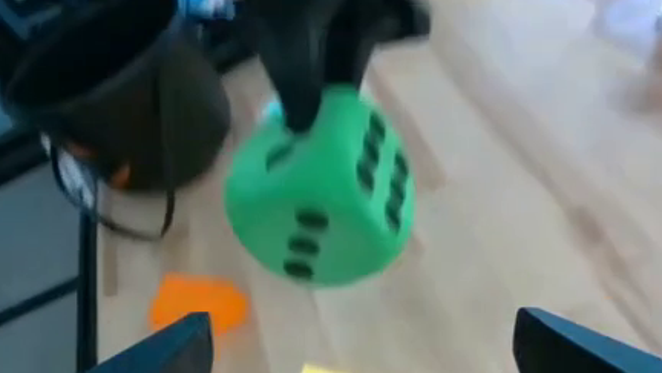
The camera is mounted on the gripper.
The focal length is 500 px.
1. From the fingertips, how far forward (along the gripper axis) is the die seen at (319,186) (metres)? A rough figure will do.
0.13
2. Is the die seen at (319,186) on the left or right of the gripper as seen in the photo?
left
